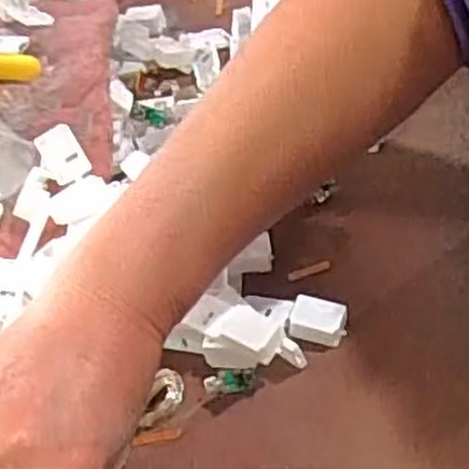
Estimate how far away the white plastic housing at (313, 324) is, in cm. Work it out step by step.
Edges: (288, 315), (345, 328)
Actual size ≈ 2.8 cm
Size in pixels = √((345 − 288)² + (328 − 315)²) = 58 px
Focal length ≈ 790 px
Distance = focal length × actual size ÷ size in pixels = 790 × 2.8 ÷ 58 = 38.1 cm
